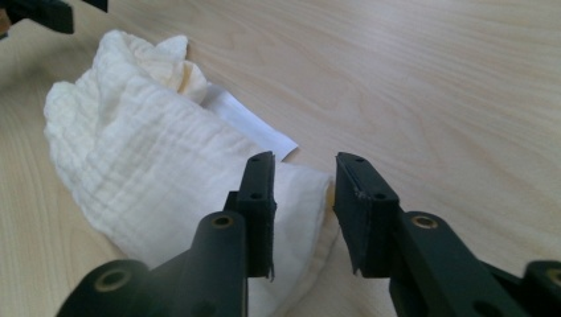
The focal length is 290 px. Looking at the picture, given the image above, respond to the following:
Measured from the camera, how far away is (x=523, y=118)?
0.146 metres

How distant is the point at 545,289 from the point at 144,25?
36.4 centimetres

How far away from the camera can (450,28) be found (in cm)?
19.5

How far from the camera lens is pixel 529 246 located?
114mm

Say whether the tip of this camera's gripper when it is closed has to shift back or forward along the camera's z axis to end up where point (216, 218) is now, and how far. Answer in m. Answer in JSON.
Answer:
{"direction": "back", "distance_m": 0.043}

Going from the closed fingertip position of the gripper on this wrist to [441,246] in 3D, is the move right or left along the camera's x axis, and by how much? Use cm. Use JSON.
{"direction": "right", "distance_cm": 2.5}

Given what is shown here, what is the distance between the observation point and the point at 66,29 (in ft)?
0.718

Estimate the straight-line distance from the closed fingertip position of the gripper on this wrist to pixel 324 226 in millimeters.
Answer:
35

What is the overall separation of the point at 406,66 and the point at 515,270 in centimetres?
12.7

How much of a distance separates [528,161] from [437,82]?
6.5 cm

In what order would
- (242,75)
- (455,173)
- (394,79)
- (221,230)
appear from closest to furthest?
1. (221,230)
2. (455,173)
3. (394,79)
4. (242,75)

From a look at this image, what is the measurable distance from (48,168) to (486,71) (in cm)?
30.2

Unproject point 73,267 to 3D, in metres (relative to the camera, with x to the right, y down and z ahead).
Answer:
(-0.114, 0.060, 0.157)

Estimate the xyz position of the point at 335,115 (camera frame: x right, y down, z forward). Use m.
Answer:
(0.034, -0.027, 0.175)

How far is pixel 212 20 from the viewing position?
279 mm

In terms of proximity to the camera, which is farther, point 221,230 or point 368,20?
point 368,20

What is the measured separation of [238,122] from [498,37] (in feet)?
0.568

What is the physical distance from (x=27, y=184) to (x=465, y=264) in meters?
0.266

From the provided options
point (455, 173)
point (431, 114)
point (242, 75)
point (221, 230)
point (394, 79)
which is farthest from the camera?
point (242, 75)

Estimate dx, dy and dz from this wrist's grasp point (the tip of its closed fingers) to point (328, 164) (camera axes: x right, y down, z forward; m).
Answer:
(0.018, -0.005, 0.044)

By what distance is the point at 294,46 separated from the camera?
0.734 feet

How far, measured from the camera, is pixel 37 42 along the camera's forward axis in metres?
0.357

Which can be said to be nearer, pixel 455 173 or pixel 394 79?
pixel 455 173

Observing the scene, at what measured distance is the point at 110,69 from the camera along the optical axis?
171 mm

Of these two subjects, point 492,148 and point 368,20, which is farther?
point 368,20

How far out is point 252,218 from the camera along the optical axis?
0.072 metres

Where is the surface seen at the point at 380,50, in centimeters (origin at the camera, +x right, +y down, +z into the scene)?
(7.0, -7.5, 19.9)
